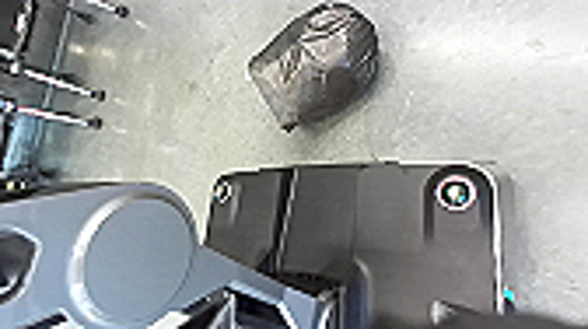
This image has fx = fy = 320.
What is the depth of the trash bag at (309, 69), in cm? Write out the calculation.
Physical span ≈ 31.5 cm
Opposite edges: (267, 96), (374, 29)
Apparent span = sqrt((374 - 267)^2 + (96 - 29)^2) = 126 px
Distance = focal length * physical span / apparent span = 320 * 31.5 / 126 = 80.0 cm
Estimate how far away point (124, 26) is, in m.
1.865
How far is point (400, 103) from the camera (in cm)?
85.2
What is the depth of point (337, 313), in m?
0.513
